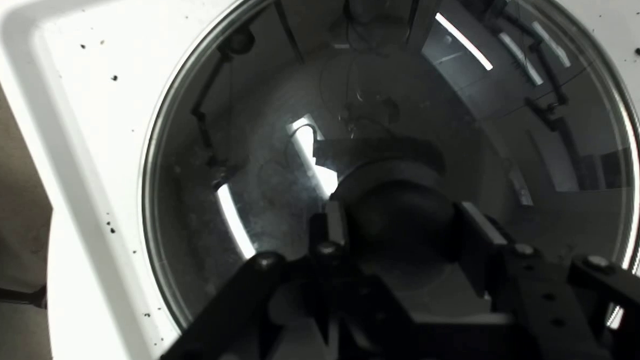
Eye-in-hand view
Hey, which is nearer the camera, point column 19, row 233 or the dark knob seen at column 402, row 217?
dark knob seen at column 402, row 217
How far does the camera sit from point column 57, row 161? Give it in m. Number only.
0.302
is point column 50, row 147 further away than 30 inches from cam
no
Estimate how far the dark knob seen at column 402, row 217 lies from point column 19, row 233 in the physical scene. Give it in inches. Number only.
55.9
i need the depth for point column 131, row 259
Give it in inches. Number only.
13.0
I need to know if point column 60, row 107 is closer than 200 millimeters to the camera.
no
